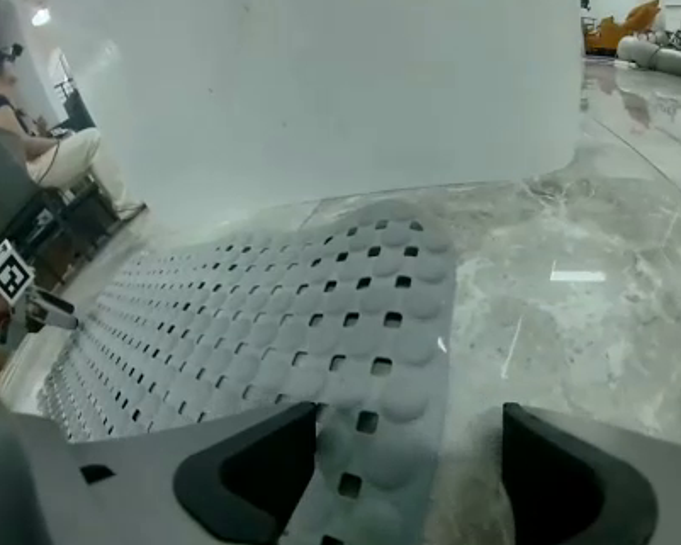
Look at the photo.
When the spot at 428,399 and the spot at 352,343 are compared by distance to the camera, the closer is the spot at 428,399.
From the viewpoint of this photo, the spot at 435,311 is eleven centimetres away.
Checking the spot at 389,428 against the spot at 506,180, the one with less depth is the spot at 389,428.
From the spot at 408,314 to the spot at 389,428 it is five centimetres.
